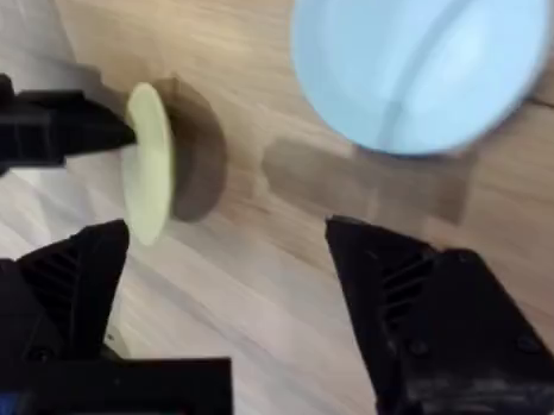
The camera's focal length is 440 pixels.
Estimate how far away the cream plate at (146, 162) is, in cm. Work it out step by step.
Actual span ≈ 11.3 cm
Edge pixels: (148, 83), (148, 245)
Span in pixels = 245 − 83 = 162 px
Distance = focal length × actual span ÷ span in pixels = 440 × 11.3 ÷ 162 = 30.7 cm
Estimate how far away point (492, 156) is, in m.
0.203
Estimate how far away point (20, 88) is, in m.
0.441
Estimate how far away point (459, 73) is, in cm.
19.7
